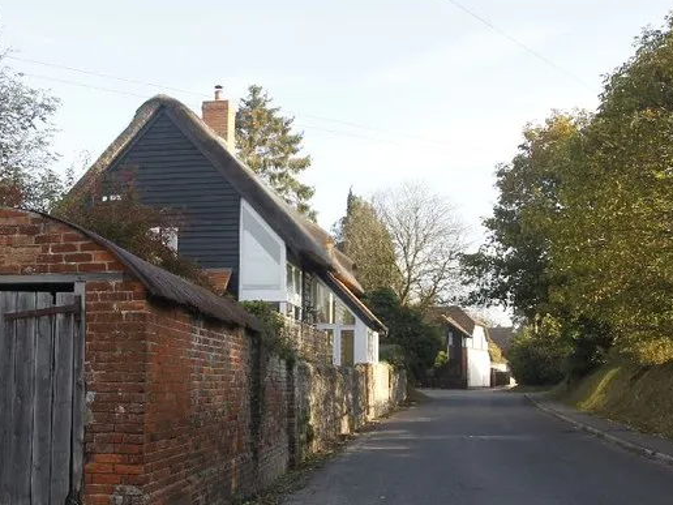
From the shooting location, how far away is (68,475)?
7.67 metres

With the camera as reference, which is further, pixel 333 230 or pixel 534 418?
pixel 333 230

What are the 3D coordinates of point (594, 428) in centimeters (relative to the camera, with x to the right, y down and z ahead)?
(694, 476, 2590)

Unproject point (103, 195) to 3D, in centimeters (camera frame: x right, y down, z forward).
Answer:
(-476, -117, 1955)

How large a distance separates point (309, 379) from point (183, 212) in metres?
7.41

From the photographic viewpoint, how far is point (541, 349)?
60092 millimetres

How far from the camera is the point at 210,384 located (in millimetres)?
10166

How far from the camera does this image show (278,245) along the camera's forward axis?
1050 inches

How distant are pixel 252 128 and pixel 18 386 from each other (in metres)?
48.6

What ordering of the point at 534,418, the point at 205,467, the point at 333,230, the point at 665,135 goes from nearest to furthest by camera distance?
the point at 205,467 < the point at 665,135 < the point at 534,418 < the point at 333,230

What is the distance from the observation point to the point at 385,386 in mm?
38756

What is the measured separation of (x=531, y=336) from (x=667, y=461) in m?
48.4

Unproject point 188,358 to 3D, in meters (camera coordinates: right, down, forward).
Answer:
(-1.44, 1.03, 9.26)

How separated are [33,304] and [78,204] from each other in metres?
9.42

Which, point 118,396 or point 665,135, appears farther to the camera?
point 665,135

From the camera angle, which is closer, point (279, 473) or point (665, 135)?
point (279, 473)

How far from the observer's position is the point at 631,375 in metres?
32.9

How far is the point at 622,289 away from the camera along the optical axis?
25.6m

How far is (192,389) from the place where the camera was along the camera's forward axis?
9337mm

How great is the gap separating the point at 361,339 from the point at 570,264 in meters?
13.5

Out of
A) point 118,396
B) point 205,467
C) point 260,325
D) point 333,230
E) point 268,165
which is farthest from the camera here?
point 333,230

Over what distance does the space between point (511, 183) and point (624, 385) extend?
17587 mm

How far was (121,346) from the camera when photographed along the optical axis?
25.7 feet
